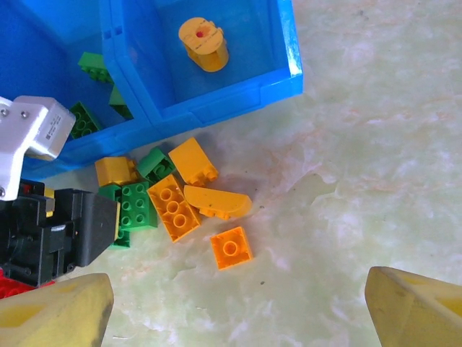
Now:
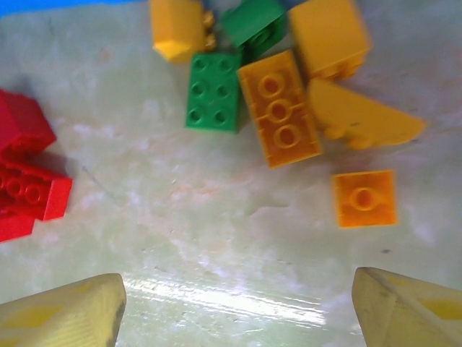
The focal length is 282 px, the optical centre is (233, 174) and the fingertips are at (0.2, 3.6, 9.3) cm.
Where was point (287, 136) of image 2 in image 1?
[180, 220]
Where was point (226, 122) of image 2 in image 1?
[143, 221]
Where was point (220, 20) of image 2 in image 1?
[138, 164]
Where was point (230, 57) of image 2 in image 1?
[143, 183]
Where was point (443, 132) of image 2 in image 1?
[276, 198]
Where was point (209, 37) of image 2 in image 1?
[132, 174]
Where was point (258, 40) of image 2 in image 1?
[159, 171]
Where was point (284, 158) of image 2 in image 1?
[180, 234]
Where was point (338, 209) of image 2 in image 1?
[216, 258]
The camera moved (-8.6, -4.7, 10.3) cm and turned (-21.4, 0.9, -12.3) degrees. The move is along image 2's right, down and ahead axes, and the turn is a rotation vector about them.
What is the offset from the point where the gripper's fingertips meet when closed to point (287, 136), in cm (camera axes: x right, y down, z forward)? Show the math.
Same point in image 1: (180, 220)
Lens distortion: small
With the camera's turn undone = (180, 220) rotated by (21.4, -0.9, 12.3) degrees = (177, 101)
Shift in x = 177 − 287 = -110 px
Pixels from centre = 177 − 233 = -56 px
Depth = (focal length × move right − pixels from centre × move ahead) ÷ shift = (282 × (-8.6) − (-56) × 10.3) ÷ (-110) = (-2425.2 − (-576.8)) ÷ (-110) = -1848.4 ÷ (-110) = 16.8 cm
Right of the camera = (x − centre x) × depth ÷ focal length = (287 − 233) × 16.8 ÷ 282 = 3.2 cm
Down from the camera = (y − centre y) × depth ÷ focal length = (136 − 174) × 16.8 ÷ 282 = -2.3 cm
Offset = (right, down, depth) − fingertips = (3.2, -2.3, 16.8) − (0.2, 3.6, 9.3) = (3.0, -5.9, 7.5) cm
Is that point where the fingertips would close? no
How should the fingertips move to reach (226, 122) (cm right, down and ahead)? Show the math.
Same point in image 1: (143, 221)
Lens distortion: small
With the camera's turn undone = (143, 221) rotated by (21.4, -0.9, 12.3) degrees = (140, 94)
Shift in x = 140 − 226 = -86 px
Pixels from centre = 140 − 233 = -93 px
Depth = (focal length × move right − pixels from centre × move ahead) ÷ shift = (282 × (-8.6) − (-93) × 10.3) ÷ (-86) = (-2425.2 − (-957.9)) ÷ (-86) = -1467.3 ÷ (-86) = 17.1 cm
Right of the camera = (x − centre x) × depth ÷ focal length = (226 − 233) × 17.1 ÷ 282 = -0.4 cm
Down from the camera = (y − centre y) × depth ÷ focal length = (122 − 174) × 17.1 ÷ 282 = -3.2 cm
Offset = (right, down, depth) − fingertips = (-0.4, -3.2, 17.1) − (0.2, 3.6, 9.3) = (-0.6, -6.8, 7.8) cm
Is that point where the fingertips would close? no
